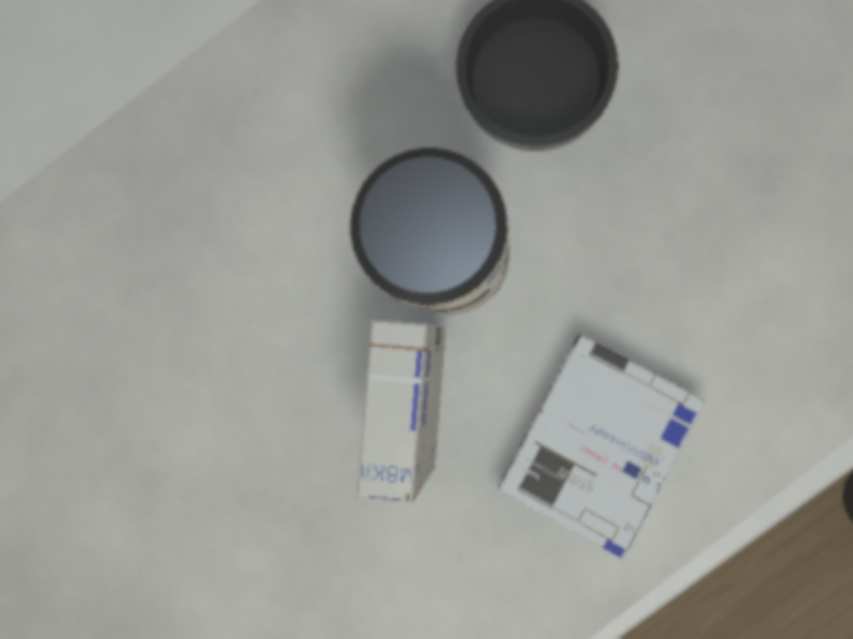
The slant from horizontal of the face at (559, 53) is 0°.
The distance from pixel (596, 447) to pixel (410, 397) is 11.8 centimetres.
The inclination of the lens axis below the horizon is 85°.
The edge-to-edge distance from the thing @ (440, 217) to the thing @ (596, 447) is 4.0 centimetres.
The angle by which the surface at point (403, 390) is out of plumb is 90°.
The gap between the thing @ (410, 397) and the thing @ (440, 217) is 0.6 centimetres.
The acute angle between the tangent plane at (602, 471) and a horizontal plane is 0°.
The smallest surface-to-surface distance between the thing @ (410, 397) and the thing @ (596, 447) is 2.9 centimetres.
